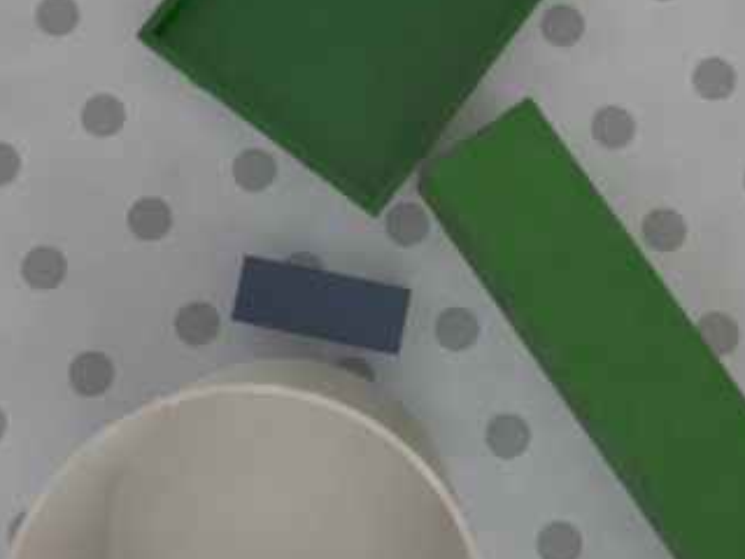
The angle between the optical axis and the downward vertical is 1 degree.
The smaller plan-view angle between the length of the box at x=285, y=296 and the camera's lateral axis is 12 degrees.
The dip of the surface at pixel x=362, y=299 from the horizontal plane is 0 degrees.
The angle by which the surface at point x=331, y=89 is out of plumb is 90 degrees.
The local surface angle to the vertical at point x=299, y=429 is 90 degrees.
